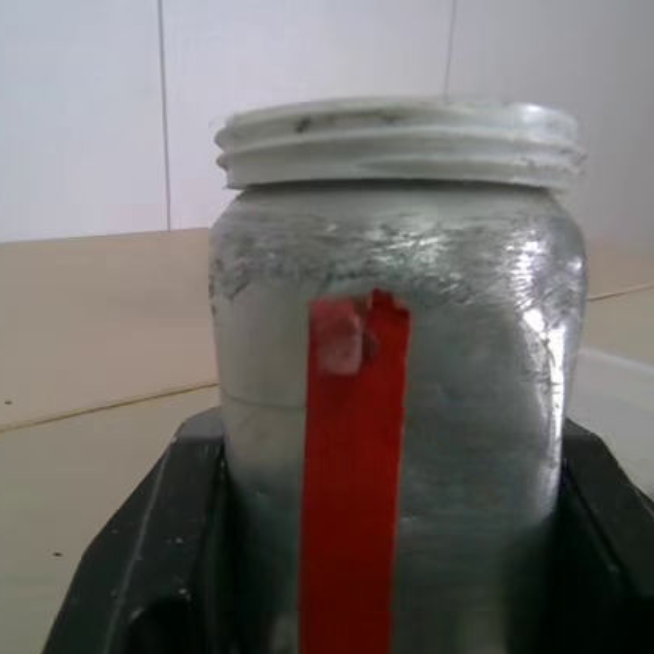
Query: Work out how far the red strip located at (358, 338) is from the camera's viewpoint. Use cm. Roughly is fine.
Result: 6 cm.
Query: How far is the red strip located at (358, 338) away from the lid located at (350, 139)? Use cm. Roughly is fine.
Result: 2 cm.
Query: how big is the lid located at (350, 139) lengthwise
Use cm. Roughly is fine.
Result: 4 cm.
